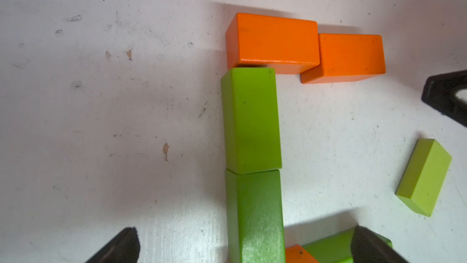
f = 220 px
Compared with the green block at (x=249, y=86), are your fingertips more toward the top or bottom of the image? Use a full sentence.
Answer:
The fingertips are nearer the bottom of the image than the green block at (x=249, y=86).
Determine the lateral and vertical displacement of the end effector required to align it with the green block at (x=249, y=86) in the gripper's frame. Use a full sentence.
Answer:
The gripper should go 0.4 cm to the right and 4.2 cm up.
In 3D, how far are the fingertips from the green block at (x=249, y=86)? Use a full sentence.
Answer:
The distance separating the green block at (x=249, y=86) from the fingertips is 7.7 cm.
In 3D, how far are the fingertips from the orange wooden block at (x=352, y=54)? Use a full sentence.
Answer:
The distance separating the orange wooden block at (x=352, y=54) from the fingertips is 13.6 cm.
